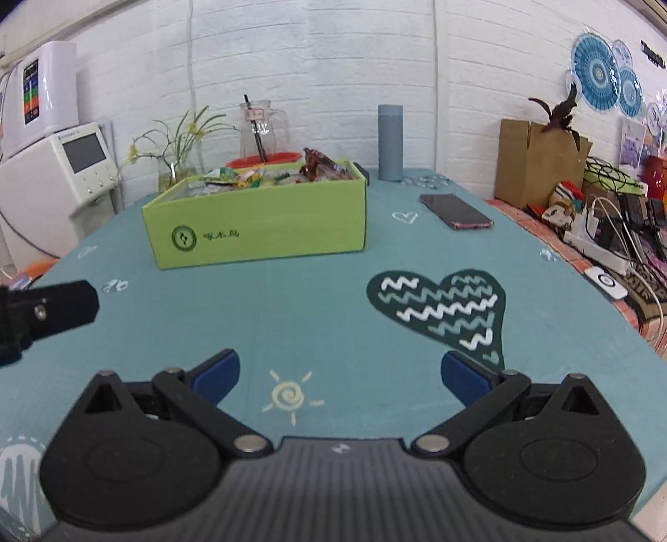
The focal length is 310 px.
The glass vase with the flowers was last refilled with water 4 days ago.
Q: the table near [556, 299] further from lens than the surface at [392, 210]
A: No
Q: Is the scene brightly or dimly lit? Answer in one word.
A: Brightly
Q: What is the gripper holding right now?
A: The gripper is not holding anything.
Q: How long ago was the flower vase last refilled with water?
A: 4 days ago
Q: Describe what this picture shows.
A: A black gripper with blue pads faces a teal table with painted designs, holding a green box of snacks, a grey bottle, a phone and a vase of flowers, with a white brick wall behind.
Q: Can you measure the phone near [457, 211] to the table near [556, 299] in m?
A: Approximately 0.249 m
